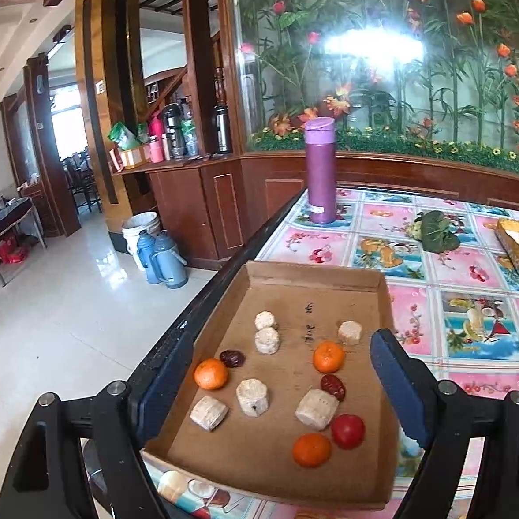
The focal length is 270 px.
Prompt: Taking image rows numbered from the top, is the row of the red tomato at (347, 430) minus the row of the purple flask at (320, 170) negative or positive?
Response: positive

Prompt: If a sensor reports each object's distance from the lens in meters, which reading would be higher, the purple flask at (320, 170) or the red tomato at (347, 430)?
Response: the purple flask

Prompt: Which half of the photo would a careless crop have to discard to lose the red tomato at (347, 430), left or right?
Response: right

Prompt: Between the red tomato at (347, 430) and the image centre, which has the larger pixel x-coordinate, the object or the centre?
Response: the object

